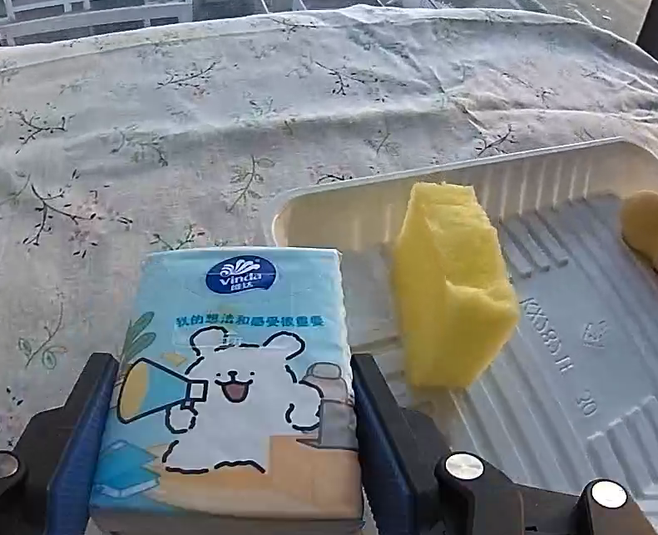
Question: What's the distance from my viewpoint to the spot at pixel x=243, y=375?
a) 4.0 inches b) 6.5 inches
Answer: a)

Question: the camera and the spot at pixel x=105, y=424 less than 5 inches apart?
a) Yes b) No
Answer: a)

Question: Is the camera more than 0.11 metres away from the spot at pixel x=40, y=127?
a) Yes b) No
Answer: a)

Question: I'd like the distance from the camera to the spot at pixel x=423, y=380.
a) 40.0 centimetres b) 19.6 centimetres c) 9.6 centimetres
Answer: b)

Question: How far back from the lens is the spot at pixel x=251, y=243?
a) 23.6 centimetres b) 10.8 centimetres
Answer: a)

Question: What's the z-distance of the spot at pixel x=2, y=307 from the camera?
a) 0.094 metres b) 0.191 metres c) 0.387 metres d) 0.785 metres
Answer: b)

